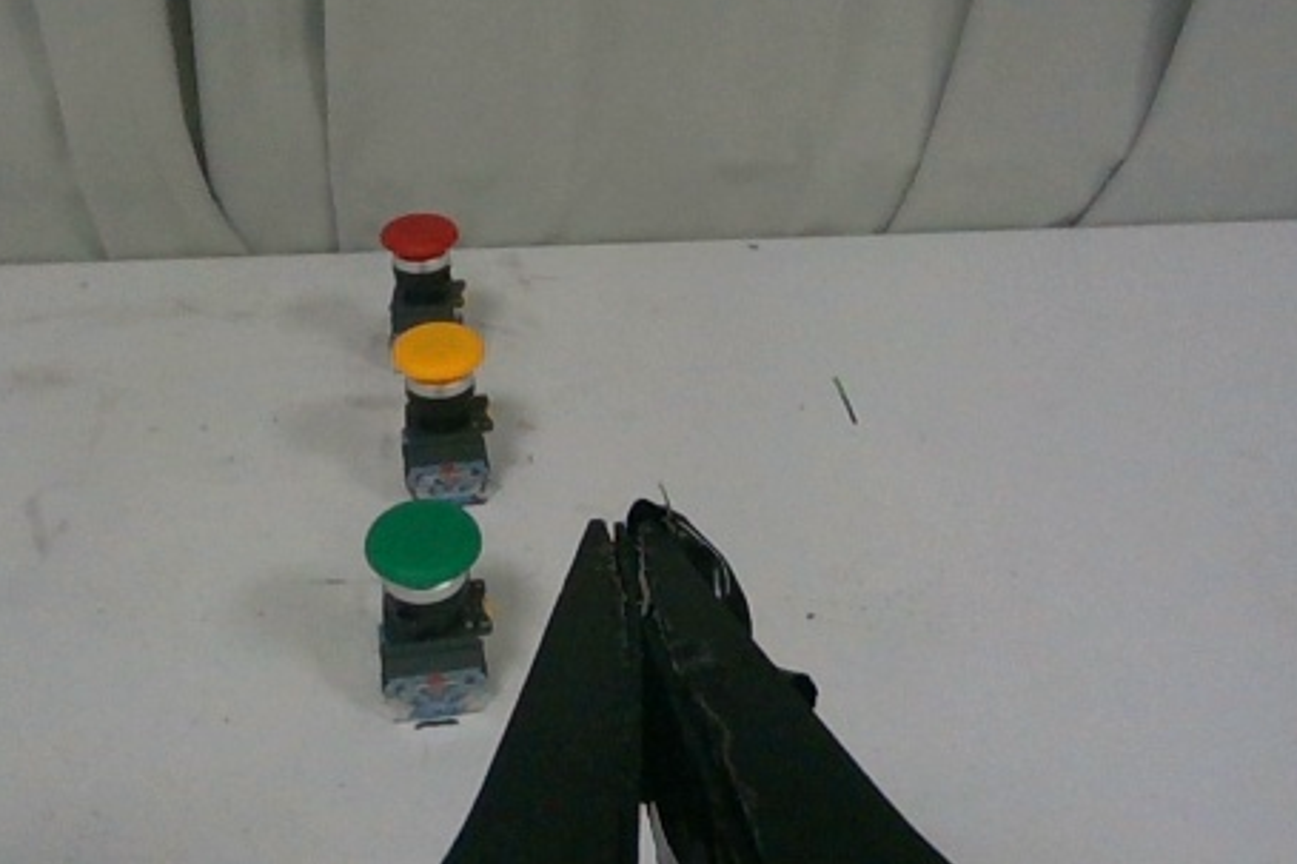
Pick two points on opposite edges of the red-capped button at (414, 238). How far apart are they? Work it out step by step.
Real size ≈ 3.7 cm
Opposite edges: (380, 238), (457, 238)
Apparent size = 457 − 380 = 77 px
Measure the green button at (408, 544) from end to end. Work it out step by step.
Real size ≈ 3.7 cm
Opposite edges: (366, 544), (480, 544)
Apparent size = 480 − 366 = 114 px
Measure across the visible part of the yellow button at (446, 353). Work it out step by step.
Real size ≈ 3.6 cm
Opposite edges: (394, 353), (483, 353)
Apparent size = 483 − 394 = 89 px
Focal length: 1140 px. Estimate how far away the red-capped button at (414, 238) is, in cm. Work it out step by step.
Depth = focal length × real size ÷ apparent size = 1140 × 3.7 ÷ 77 = 54.8 cm
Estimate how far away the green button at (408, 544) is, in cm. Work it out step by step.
Depth = focal length × real size ÷ apparent size = 1140 × 3.7 ÷ 114 = 37.0 cm
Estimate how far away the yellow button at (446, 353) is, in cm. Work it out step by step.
Depth = focal length × real size ÷ apparent size = 1140 × 3.6 ÷ 89 = 46.1 cm
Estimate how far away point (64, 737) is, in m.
0.398
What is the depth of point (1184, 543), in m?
0.462
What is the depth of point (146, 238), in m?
0.676
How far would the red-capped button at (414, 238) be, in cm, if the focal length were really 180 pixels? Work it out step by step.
Depth = focal length × real size ÷ apparent size = 180 × 3.7 ÷ 77 = 8.6 cm
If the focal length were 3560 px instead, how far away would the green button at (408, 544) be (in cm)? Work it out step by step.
Depth = focal length × real size ÷ apparent size = 3560 × 3.7 ÷ 114 = 115.5 cm
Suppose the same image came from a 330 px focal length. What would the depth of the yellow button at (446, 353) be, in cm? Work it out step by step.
Depth = focal length × real size ÷ apparent size = 330 × 3.6 ÷ 89 = 13.3 cm
